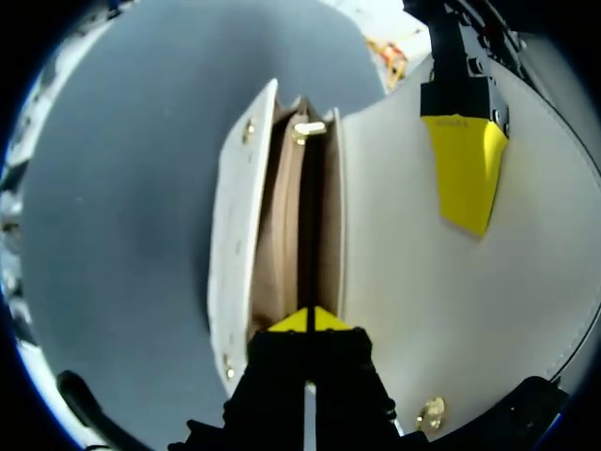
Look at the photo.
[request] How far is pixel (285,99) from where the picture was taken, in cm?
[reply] 24.2 cm
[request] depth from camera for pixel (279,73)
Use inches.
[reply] 9.3 in
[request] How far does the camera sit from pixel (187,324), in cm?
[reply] 15.9 cm
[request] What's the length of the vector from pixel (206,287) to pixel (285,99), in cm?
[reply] 26.7 cm
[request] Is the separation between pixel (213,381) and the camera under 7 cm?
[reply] nope
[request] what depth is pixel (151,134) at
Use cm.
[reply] 14.1 cm
